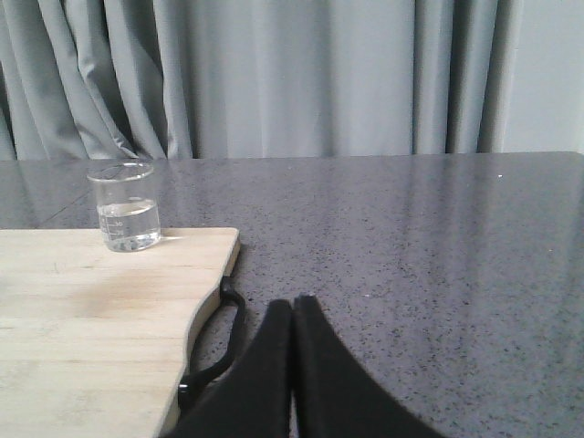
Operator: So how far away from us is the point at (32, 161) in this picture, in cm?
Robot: 71.6
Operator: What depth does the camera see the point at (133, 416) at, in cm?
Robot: 19.8
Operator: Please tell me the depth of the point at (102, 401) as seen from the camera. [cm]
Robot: 20.7
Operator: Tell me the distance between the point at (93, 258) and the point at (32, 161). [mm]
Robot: 466
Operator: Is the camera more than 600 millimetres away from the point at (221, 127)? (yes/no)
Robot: Yes
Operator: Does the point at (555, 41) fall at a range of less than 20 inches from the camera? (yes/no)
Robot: No
